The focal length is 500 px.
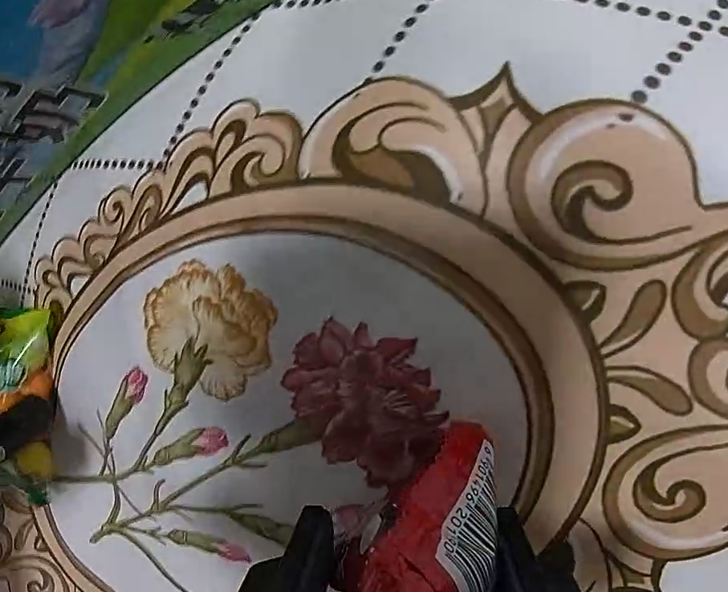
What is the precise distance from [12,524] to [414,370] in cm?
23.8

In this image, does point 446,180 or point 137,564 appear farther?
point 137,564

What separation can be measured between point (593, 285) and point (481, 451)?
4.7cm

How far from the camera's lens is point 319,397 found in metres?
0.14

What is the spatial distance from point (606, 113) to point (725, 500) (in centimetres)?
9.6

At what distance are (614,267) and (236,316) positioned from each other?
0.11 meters

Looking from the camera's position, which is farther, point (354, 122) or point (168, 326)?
point (168, 326)

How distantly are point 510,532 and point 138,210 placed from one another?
158 millimetres

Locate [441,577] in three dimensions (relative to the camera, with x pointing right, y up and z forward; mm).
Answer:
(14, -52, 82)

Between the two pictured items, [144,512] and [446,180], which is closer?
[446,180]

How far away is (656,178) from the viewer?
0.09 meters

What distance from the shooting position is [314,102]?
13.3 centimetres

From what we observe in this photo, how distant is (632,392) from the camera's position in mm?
101

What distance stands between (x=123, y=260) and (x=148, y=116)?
0.05 meters

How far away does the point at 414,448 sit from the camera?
128 mm

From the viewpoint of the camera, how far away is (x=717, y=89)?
82mm

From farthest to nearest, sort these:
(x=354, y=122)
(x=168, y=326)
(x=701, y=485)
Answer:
(x=168, y=326), (x=354, y=122), (x=701, y=485)

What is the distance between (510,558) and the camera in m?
0.09

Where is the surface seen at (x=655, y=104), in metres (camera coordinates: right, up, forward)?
(0.061, 0.046, 0.090)

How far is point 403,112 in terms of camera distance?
0.12 metres

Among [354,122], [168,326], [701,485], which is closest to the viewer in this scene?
[701,485]

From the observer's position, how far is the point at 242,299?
0.15 m

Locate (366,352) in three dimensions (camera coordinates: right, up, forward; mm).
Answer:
(1, -15, 131)
